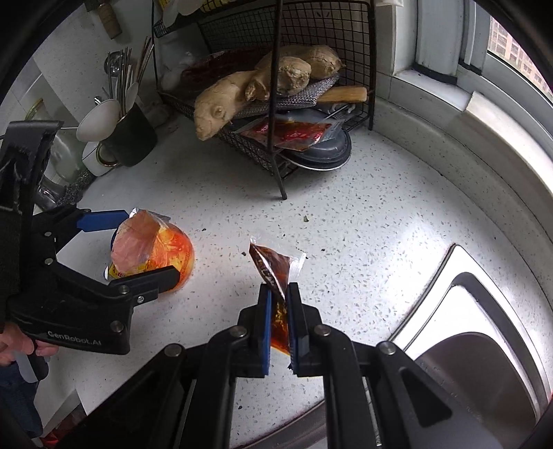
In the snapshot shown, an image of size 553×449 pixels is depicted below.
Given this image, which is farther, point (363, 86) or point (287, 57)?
point (363, 86)

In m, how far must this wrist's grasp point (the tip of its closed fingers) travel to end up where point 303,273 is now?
0.04

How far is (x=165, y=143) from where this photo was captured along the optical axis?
295mm

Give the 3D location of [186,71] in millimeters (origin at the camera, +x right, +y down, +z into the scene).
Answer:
(-140, -255, 229)

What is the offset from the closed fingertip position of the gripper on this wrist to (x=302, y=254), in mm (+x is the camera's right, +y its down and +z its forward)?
(15, -25, 3)

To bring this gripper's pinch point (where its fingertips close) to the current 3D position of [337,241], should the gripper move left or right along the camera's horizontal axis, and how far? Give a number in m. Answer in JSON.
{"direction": "right", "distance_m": 0.048}

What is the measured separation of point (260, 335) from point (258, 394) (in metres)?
0.09

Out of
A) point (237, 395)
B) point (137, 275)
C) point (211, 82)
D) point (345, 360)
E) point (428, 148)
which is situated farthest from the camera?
point (211, 82)

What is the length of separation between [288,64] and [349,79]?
0.256 ft

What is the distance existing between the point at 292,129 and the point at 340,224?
0.09 m

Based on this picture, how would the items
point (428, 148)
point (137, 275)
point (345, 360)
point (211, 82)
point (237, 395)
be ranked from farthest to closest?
point (211, 82), point (428, 148), point (237, 395), point (137, 275), point (345, 360)

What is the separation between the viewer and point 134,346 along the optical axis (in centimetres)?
15.8

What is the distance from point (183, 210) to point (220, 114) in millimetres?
114

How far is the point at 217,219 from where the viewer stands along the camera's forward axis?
0.20m

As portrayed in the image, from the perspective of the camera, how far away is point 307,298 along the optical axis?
0.499ft

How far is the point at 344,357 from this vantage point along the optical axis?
60mm

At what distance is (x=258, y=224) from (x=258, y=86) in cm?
12.4

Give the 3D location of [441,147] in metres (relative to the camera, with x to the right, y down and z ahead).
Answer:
(0.165, -0.089, 0.150)

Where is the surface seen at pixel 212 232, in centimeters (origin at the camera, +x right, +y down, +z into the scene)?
(-6.2, -0.3, 19.5)

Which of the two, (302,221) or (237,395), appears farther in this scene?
(302,221)

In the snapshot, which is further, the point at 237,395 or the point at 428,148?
the point at 428,148

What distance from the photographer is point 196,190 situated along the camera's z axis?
224 millimetres

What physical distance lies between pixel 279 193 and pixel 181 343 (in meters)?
0.17

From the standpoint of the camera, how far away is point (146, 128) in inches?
10.32

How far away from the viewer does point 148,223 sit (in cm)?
15.0

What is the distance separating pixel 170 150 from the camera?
0.28 meters

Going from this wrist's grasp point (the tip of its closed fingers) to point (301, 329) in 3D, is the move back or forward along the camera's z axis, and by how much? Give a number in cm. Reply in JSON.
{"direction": "back", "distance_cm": 5.2}
